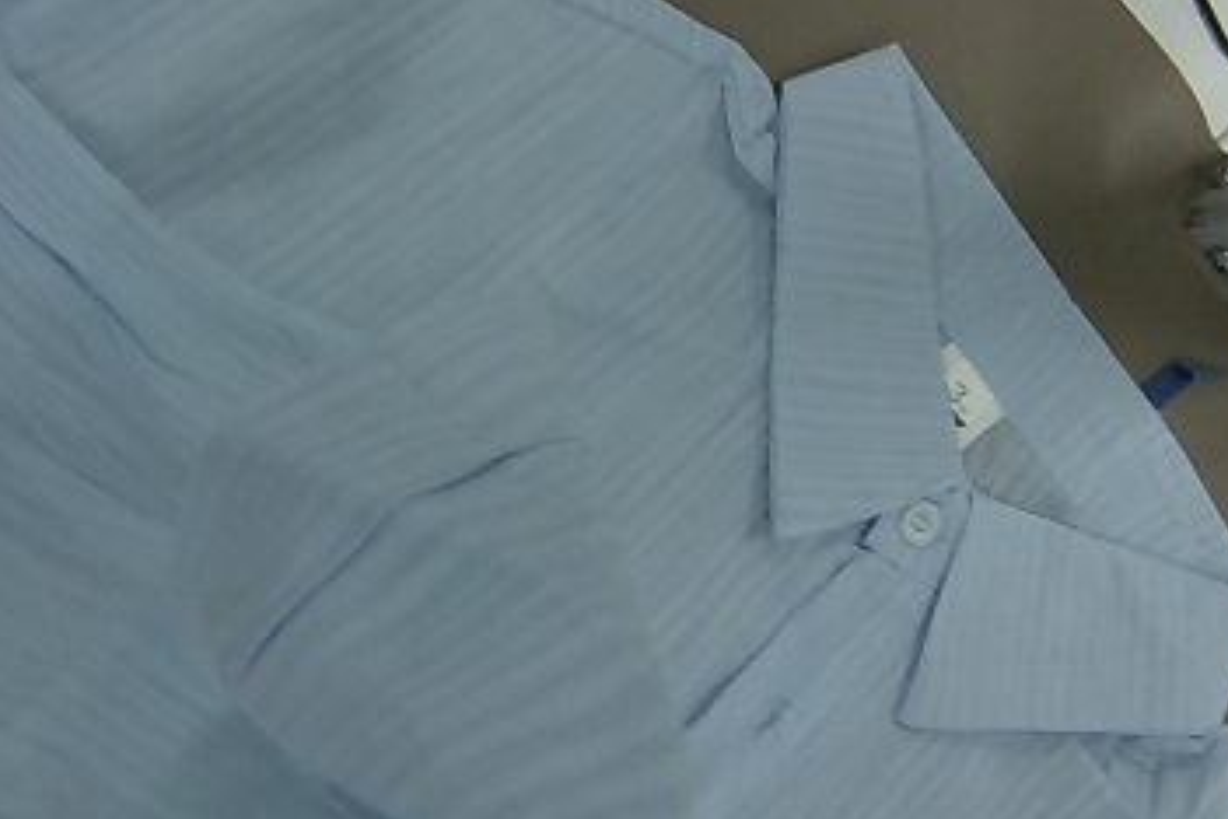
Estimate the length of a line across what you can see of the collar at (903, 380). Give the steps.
Actual size ~ 18.1 cm
Opposite edges: (776, 189), (1139, 733)
Size in the image = sqrt((1139 - 776)**2 + (733 - 189)**2) = 654 px
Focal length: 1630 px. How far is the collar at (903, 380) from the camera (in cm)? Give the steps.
Distance from the camera = focal length * actual size / size in the image = 1630 * 18.1 / 654 = 45.1 cm
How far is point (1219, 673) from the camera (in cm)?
45.7
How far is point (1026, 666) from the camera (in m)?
0.44
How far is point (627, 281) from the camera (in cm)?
41.3
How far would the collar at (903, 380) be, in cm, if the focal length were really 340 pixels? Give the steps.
Distance from the camera = focal length * actual size / size in the image = 340 * 18.1 / 654 = 9.4 cm
